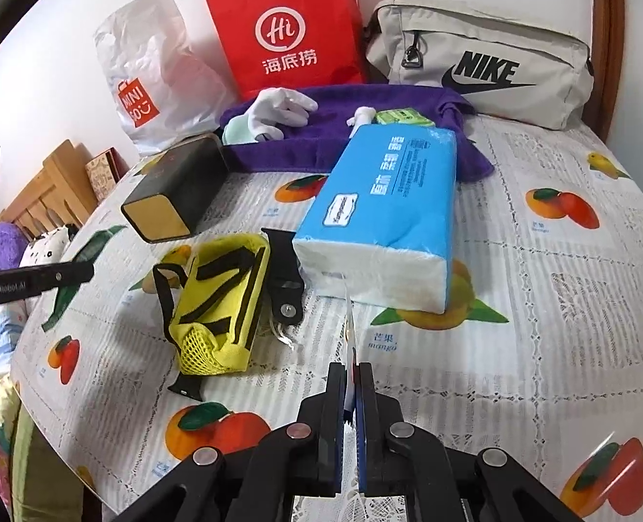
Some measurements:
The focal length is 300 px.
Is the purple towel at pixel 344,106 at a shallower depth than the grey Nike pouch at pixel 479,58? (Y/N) N
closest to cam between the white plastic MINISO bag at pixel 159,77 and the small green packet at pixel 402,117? small green packet
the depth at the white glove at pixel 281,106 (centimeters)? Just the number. 36.4
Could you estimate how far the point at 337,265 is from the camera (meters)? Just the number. 0.174
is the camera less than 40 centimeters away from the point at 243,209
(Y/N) Y
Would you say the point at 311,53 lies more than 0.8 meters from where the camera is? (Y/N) N
